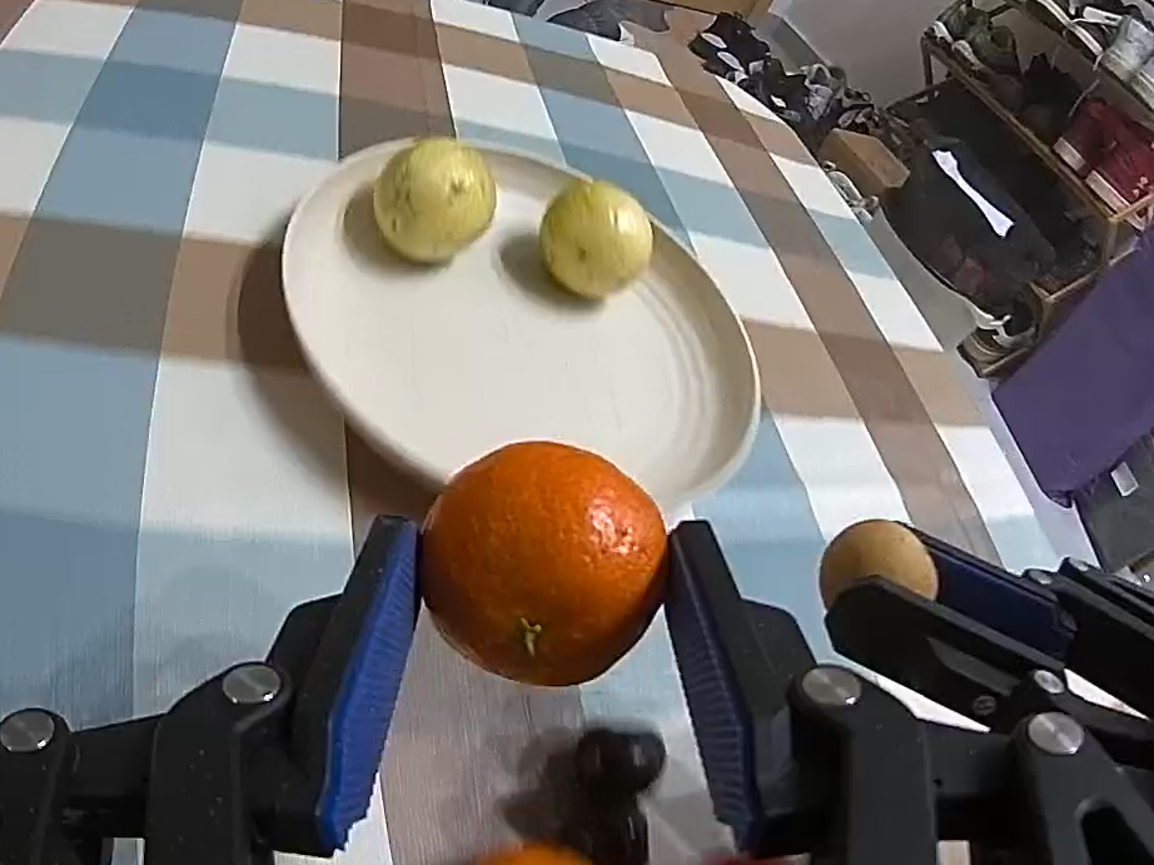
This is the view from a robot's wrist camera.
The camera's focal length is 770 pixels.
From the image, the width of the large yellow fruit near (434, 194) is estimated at 5.8 centimeters.
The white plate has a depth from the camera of 33.3 centimeters.
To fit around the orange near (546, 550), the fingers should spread 3.8 centimeters.
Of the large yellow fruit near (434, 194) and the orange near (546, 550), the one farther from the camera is the large yellow fruit.
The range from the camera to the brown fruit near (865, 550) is 15.5 centimeters.
